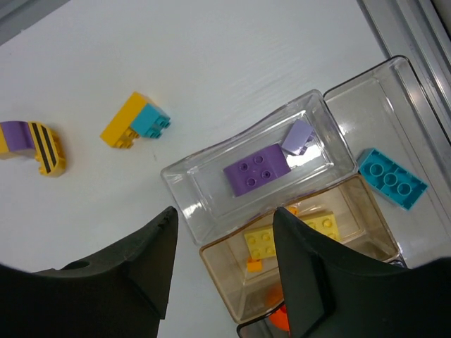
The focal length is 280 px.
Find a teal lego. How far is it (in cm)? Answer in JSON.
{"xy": [395, 182], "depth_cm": 26.6}
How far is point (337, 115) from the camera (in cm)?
29.2
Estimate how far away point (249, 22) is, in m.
0.30
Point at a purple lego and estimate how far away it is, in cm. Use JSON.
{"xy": [265, 165], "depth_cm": 26.4}
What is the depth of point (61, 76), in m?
0.33
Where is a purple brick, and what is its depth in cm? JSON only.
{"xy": [16, 130], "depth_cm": 28.8}
